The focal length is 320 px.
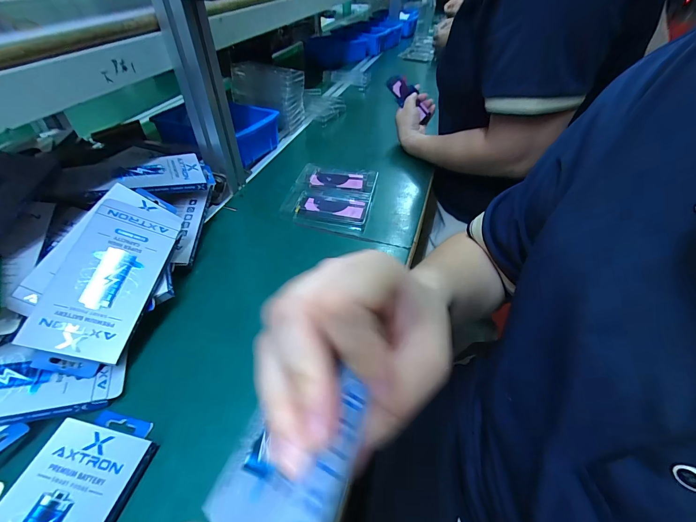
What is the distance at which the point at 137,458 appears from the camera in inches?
9.62

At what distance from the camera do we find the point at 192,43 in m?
0.382

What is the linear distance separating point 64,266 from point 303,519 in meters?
0.336

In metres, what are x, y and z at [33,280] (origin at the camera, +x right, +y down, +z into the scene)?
(-0.290, 0.018, 0.295)

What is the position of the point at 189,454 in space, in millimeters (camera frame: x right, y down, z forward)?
(-129, 157, 261)

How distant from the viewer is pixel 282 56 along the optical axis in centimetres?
116.2

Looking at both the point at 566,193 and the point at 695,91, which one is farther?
the point at 566,193

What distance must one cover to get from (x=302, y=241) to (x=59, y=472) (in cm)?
31.6

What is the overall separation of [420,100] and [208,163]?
42.8cm

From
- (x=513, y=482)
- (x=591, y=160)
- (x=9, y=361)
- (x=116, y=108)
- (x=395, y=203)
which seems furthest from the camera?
(x=116, y=108)

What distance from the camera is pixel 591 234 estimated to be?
190 millimetres

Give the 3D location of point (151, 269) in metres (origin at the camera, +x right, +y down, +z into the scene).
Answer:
(-0.203, 0.008, 0.330)

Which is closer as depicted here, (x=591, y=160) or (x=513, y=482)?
(x=591, y=160)

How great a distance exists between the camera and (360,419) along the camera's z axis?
120 mm

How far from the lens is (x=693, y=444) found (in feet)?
0.469

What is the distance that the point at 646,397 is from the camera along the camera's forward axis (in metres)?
0.160

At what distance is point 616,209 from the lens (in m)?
0.182

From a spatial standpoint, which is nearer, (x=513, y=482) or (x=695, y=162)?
(x=695, y=162)

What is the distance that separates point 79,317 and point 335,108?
0.633 metres

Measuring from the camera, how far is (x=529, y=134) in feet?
1.325

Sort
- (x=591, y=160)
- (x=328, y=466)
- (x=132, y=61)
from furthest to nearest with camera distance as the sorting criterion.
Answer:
(x=132, y=61), (x=591, y=160), (x=328, y=466)

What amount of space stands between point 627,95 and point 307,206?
37.4cm

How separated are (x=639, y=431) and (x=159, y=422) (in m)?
0.332
